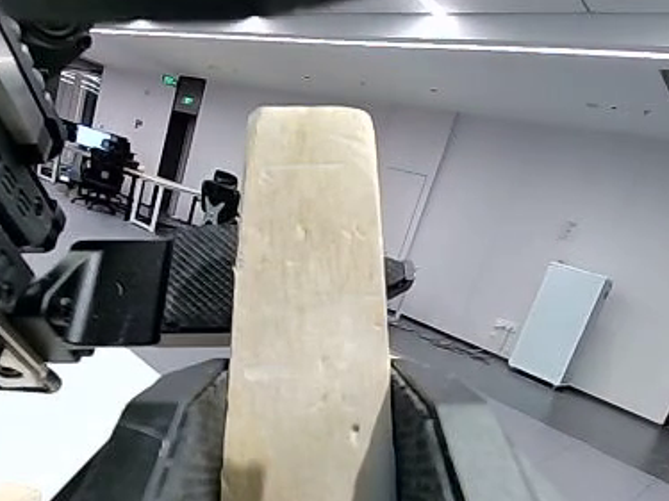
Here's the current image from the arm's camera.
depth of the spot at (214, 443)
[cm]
7.7

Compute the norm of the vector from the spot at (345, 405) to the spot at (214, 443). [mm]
22

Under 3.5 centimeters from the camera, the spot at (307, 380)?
No.

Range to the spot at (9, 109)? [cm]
13.5

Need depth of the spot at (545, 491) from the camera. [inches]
2.3

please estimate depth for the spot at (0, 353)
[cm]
12.3

